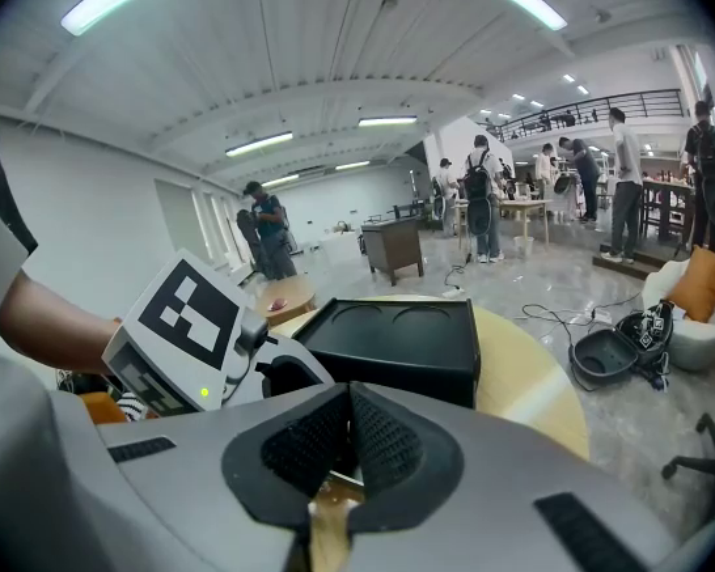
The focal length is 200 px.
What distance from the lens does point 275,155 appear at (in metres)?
3.990

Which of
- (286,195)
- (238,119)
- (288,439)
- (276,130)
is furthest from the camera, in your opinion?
(286,195)

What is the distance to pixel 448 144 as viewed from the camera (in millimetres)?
4198

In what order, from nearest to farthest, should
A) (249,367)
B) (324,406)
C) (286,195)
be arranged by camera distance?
(324,406) → (249,367) → (286,195)

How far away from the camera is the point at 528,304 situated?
61.60 inches

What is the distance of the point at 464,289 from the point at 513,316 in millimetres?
663

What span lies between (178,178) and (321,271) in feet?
11.242

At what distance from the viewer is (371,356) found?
9.97 inches

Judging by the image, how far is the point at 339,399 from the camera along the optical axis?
9.4 centimetres

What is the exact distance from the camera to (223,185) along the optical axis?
423.4cm

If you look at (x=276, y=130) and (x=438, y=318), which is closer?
(x=438, y=318)

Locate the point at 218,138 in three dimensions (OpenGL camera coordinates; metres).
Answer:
(-2.443, 2.632, -2.564)

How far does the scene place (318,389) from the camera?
96 mm

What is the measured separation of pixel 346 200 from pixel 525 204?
14.135 feet

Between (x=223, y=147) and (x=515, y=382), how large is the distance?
4.817 metres

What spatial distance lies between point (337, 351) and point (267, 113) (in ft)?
13.011

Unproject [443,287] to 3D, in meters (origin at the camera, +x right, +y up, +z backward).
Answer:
(1.019, -0.016, -2.264)

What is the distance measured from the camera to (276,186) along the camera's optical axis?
510.9cm

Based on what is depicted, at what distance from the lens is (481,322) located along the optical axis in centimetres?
37.9

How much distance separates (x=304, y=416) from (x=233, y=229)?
5.797 metres

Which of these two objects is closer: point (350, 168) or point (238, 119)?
point (238, 119)

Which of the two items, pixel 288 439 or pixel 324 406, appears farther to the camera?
pixel 324 406

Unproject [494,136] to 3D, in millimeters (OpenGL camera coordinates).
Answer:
(3447, 3711, -3710)
